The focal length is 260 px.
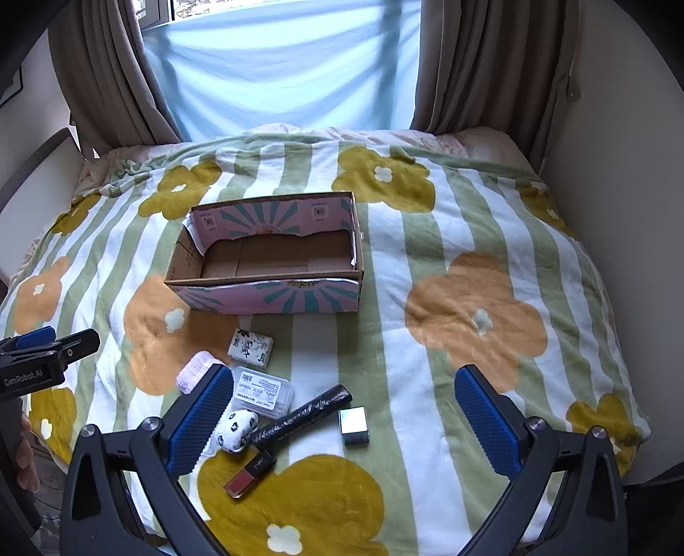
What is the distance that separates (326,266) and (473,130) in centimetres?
76.5

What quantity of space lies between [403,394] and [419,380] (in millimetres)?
32

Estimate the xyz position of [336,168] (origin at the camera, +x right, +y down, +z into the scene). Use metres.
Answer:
(-0.015, -0.309, 0.601)

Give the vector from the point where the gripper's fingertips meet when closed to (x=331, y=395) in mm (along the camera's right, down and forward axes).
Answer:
(-16, 101, 204)

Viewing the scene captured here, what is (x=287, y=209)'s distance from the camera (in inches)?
17.37

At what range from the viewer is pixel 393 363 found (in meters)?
0.383

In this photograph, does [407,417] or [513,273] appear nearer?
[407,417]

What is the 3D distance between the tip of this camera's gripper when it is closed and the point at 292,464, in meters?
0.247

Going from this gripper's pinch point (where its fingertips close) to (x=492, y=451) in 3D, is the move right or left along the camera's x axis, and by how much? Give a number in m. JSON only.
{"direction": "right", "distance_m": 0.054}

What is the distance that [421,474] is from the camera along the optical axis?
0.263 m

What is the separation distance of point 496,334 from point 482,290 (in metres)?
0.089

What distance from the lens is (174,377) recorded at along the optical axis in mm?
351

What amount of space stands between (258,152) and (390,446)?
0.745 metres

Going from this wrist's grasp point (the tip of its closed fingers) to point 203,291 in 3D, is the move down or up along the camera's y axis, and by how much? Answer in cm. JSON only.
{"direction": "up", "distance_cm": 3.8}

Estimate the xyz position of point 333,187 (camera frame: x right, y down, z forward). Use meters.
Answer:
(-0.021, -0.236, 0.556)

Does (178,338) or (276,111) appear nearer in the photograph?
(178,338)

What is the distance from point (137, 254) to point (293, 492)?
1.919 feet

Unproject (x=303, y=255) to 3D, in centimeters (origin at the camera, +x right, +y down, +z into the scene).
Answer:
(-7.3, -6.9, 48.2)

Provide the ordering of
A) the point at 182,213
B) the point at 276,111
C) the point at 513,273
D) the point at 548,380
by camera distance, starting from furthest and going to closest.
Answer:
the point at 276,111, the point at 182,213, the point at 513,273, the point at 548,380

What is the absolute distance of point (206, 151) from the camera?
0.646 m

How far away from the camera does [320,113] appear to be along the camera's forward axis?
0.887 m

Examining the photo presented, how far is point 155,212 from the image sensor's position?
530 millimetres

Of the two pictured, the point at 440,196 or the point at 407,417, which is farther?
the point at 440,196

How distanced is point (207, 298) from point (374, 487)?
369 mm

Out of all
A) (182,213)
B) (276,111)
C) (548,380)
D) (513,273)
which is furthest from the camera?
(276,111)

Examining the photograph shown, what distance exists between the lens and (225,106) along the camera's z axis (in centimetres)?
79.8

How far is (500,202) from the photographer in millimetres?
498
